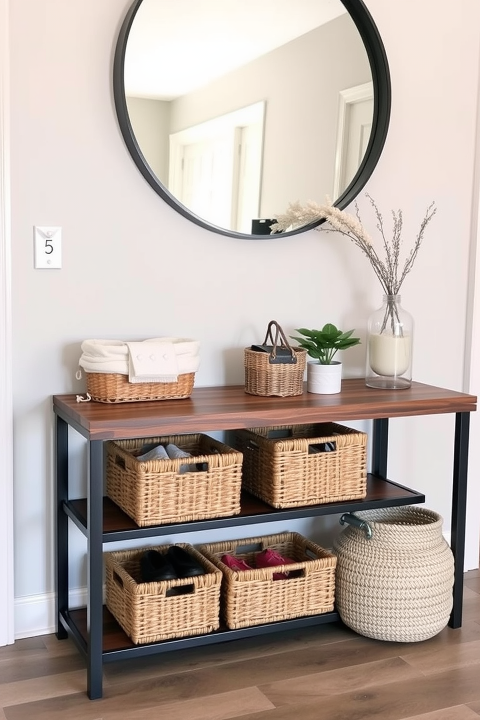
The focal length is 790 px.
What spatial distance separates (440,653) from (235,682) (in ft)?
2.04

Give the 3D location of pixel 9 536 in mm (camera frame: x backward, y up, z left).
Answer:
(-2223, -496, 645)

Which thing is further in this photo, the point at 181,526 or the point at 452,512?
the point at 452,512

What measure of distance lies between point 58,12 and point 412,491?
1732 millimetres

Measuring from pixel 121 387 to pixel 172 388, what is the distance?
0.15 meters

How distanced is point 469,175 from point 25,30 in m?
1.55

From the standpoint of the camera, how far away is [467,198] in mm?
2809

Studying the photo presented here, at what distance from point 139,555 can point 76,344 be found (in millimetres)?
658

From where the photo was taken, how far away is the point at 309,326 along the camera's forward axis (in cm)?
261

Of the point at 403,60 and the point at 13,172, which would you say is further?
the point at 403,60

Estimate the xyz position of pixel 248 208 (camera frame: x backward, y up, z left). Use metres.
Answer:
(-2.45, 0.47, -0.03)

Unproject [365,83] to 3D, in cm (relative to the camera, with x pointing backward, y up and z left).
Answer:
(-257, 90, -41)

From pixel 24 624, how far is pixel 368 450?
49.6 inches

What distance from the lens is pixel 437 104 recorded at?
2699 mm

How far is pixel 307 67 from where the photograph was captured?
2.50 m

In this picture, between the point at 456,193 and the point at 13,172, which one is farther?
the point at 456,193

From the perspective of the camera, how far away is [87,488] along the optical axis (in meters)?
2.06

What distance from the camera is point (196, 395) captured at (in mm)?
2295

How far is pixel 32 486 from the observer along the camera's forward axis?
7.47 ft

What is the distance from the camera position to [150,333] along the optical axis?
7.80ft

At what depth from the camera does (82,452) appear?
2.33 meters
